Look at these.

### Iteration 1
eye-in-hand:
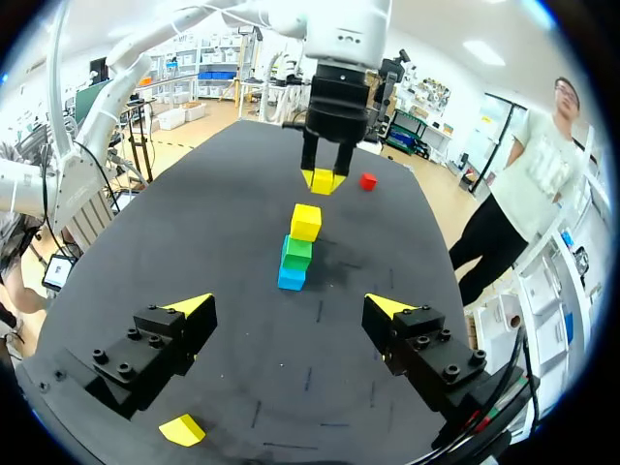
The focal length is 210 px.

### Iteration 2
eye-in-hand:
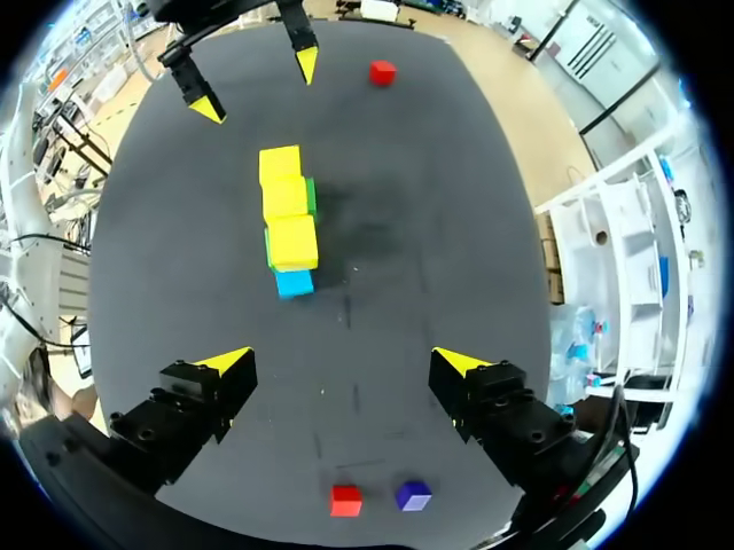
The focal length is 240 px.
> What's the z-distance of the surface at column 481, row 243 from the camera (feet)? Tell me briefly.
Maybe 0.9 ft.
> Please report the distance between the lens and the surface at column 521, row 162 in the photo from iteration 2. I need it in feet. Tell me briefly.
4.0 ft, roughly.
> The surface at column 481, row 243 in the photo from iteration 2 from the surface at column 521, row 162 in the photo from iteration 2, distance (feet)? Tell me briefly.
Somewhere around 5.0 ft.
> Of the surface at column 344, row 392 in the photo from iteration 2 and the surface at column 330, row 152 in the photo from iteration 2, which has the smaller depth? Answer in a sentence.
That's the surface at column 344, row 392 in the photo from iteration 2.
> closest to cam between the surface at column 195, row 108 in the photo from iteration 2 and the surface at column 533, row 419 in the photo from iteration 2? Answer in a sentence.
The surface at column 533, row 419 in the photo from iteration 2 sits closer.
